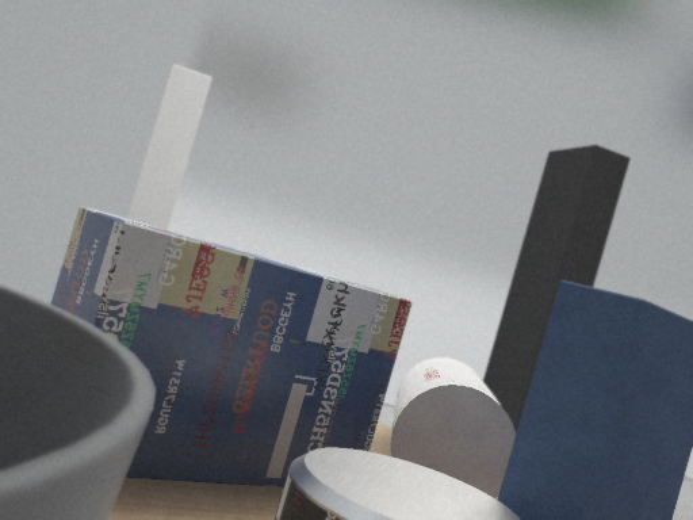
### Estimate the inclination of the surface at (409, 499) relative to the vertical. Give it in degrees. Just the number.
90

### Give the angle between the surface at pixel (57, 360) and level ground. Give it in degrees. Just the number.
84

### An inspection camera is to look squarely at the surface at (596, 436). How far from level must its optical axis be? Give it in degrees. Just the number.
0

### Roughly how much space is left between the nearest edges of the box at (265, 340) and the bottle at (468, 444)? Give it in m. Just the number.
0.015

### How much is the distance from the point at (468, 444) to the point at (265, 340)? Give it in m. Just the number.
0.121

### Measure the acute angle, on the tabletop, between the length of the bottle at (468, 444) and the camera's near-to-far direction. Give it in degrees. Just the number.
5

